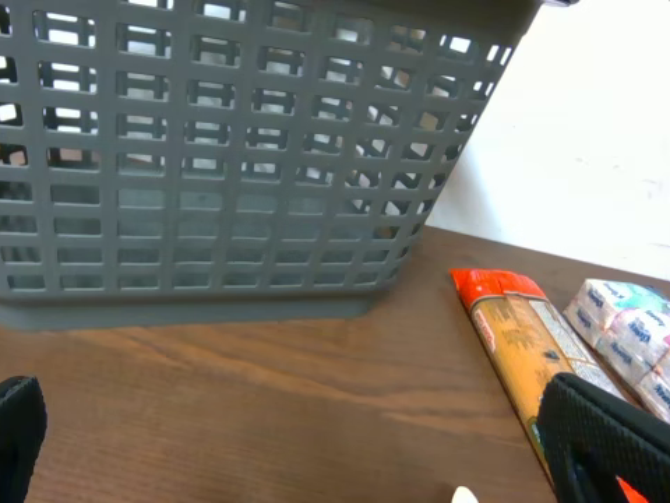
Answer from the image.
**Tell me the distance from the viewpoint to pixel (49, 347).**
29.9 cm.

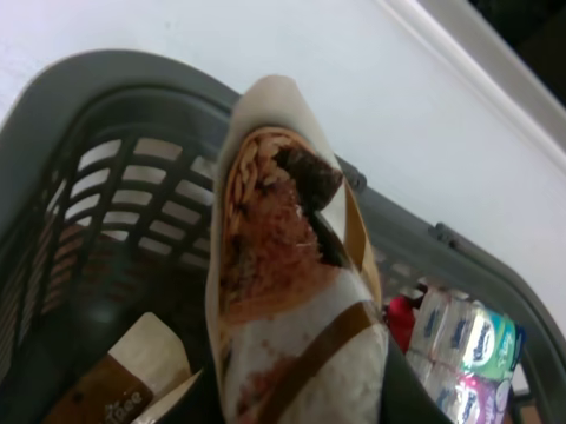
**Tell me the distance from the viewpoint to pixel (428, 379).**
30.2 cm.

